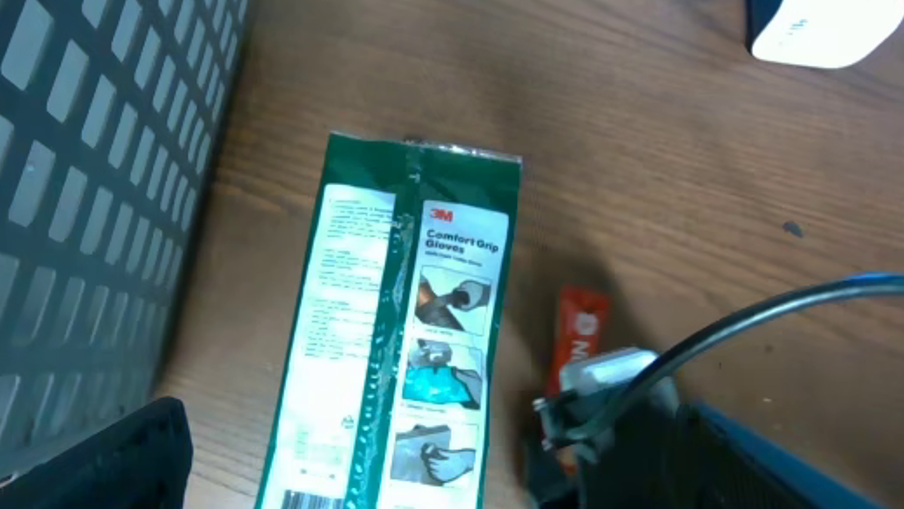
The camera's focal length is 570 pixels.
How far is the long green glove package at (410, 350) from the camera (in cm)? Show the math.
Real size ≈ 13.1 cm
Opposite edges: (291, 337), (492, 360)
Size in the image = √((492 − 291)² + (360 − 337)²) = 202 px
Distance from the camera = focal length × real size / size in the image = 570 × 13.1 / 202 = 37.0 cm
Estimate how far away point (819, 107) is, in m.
0.438
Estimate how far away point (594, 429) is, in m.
0.243
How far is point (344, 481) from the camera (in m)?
0.338
